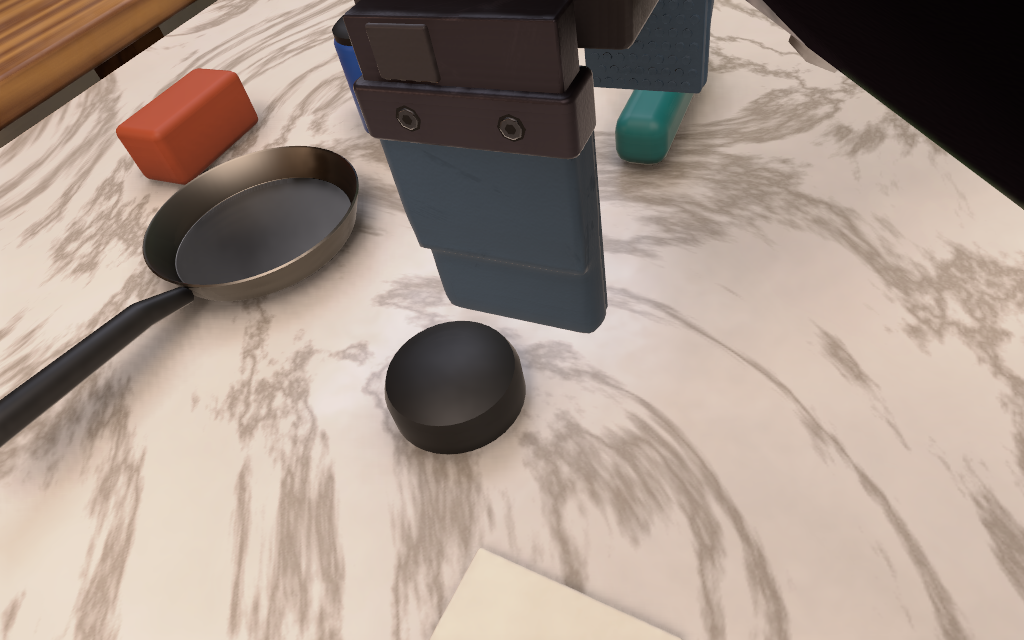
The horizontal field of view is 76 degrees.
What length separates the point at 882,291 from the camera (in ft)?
1.38

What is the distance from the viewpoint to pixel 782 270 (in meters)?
0.45

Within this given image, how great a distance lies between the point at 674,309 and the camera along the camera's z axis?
439 millimetres

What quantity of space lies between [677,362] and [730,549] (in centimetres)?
12.0

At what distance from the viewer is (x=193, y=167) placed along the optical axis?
63.4cm

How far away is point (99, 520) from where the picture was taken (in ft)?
1.30

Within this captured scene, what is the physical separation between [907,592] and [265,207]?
1.767 feet

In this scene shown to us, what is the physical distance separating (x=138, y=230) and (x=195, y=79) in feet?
0.56

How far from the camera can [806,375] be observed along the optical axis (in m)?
0.39

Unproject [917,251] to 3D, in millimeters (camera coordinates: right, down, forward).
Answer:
(271, -46, 440)

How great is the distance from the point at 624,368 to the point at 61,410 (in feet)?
1.28

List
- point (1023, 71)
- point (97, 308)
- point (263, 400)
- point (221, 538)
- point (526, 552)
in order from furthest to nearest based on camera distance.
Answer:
1. point (97, 308)
2. point (263, 400)
3. point (221, 538)
4. point (526, 552)
5. point (1023, 71)

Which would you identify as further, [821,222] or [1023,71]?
[821,222]

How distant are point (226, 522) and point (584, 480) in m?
0.21

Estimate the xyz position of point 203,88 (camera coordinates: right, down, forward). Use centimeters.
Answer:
(-29.9, -22.5, 64.0)

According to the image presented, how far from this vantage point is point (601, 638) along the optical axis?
0.30 meters

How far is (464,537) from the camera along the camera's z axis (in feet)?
1.16

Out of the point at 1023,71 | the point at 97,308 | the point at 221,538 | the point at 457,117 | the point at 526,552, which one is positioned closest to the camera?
the point at 1023,71

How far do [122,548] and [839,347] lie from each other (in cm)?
43.9

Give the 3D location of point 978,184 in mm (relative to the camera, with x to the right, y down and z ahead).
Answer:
(335, -97, 474)

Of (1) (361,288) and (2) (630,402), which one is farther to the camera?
(1) (361,288)

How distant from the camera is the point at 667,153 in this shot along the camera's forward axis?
1.822 ft

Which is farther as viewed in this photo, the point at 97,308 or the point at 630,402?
the point at 97,308
